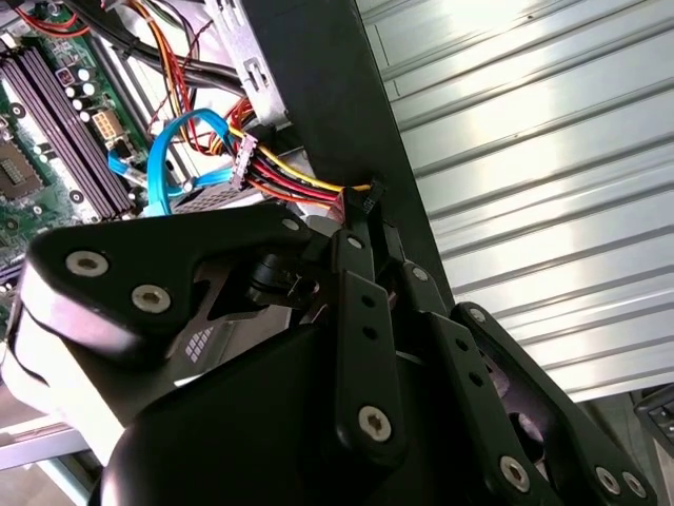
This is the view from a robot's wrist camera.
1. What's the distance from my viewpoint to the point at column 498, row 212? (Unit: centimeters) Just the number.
35.1
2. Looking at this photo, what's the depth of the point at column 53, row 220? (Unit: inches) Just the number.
14.4
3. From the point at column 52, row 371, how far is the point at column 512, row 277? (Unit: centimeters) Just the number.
37.2
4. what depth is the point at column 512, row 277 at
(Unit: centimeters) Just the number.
37.9
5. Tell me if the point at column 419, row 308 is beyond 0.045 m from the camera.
yes
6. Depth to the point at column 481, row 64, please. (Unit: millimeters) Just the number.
298
